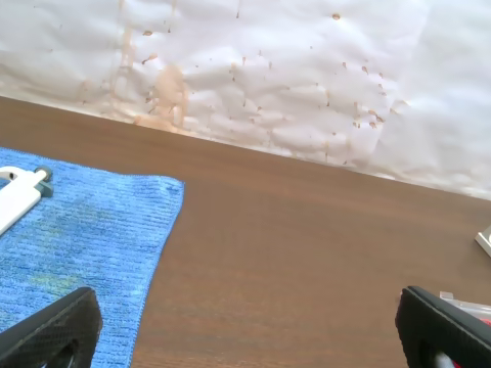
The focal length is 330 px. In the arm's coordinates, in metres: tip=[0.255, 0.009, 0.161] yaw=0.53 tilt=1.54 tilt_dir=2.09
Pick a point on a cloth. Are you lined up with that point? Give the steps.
Cloth: pixel (94, 235)
Going straight down, the gripper lands: below the image
Gap right in the image ≈ -0.126 m
Gap up in the image ≈ 0.192 m
Image right, in the arm's axes = (cos(yaw), sin(yaw)) = (cos(0.53), sin(0.53)) = (0.863, 0.506)
Image up, in the arm's axes = (-sin(yaw), cos(yaw)) = (-0.506, 0.863)
Move = gap right × image right + gap up × image up = -0.126 × (0.863, 0.506) + 0.192 × (-0.506, 0.863) = (-0.206, 0.102) m
Target = tip + move = (0.255, 0.009) + (-0.206, 0.102) = (0.049, 0.111) m
Length of the move = √((-0.206)² + 0.102²) = 0.230 m
Lined up (within 0.02 m)? 0.230 ≥ 0.02, so no
